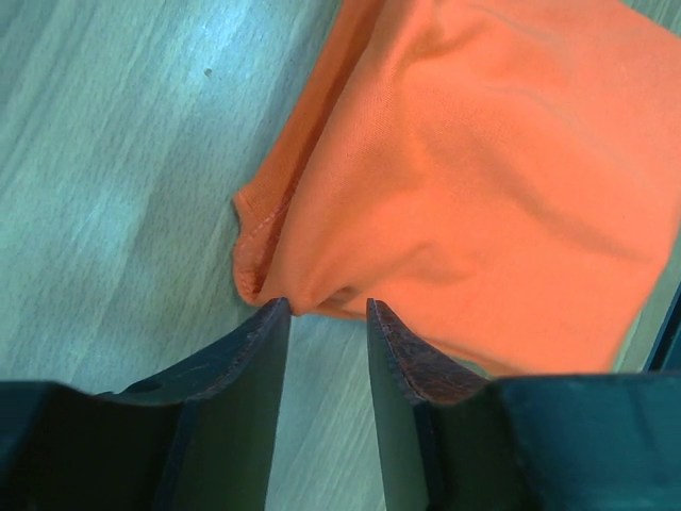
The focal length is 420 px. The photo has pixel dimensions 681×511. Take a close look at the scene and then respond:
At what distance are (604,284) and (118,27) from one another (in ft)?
0.77

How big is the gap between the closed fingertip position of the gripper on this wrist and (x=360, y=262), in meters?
0.03

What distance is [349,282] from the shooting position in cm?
16.7

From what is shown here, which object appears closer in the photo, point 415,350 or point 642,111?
point 415,350

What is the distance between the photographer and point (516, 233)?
0.19 metres

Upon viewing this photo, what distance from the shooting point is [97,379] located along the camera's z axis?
16.5 centimetres

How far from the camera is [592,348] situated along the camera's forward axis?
202mm

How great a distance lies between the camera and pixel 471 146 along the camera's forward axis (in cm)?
16.7

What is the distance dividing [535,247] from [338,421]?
0.13 meters

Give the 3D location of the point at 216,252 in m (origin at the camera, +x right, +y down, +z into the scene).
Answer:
(-0.053, -0.004, 0.174)

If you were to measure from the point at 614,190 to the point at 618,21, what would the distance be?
8.1 cm

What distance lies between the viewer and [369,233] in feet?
0.54

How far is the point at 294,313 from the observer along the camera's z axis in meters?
0.17

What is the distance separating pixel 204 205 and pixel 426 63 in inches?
4.01

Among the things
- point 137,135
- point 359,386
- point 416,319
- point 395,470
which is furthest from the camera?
point 359,386

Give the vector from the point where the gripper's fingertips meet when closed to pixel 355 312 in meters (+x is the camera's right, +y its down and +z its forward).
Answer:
(0.011, 0.006, 0.035)

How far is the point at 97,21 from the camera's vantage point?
0.486ft

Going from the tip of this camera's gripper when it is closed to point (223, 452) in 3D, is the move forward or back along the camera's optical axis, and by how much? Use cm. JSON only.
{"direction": "back", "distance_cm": 7.7}

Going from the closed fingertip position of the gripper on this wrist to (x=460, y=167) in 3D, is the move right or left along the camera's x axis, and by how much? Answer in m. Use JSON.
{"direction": "right", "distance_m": 0.054}

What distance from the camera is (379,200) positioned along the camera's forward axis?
0.16 meters

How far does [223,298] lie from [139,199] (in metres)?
0.05

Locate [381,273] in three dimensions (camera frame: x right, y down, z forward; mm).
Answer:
(16, 5, 171)

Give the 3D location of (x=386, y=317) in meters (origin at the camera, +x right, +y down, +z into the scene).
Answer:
(0.012, 0.016, 0.119)

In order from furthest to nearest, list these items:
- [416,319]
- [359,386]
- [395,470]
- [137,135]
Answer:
[359,386] → [416,319] → [137,135] → [395,470]

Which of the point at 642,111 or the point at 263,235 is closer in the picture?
the point at 263,235

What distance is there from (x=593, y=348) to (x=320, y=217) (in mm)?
151

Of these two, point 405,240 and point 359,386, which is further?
point 359,386
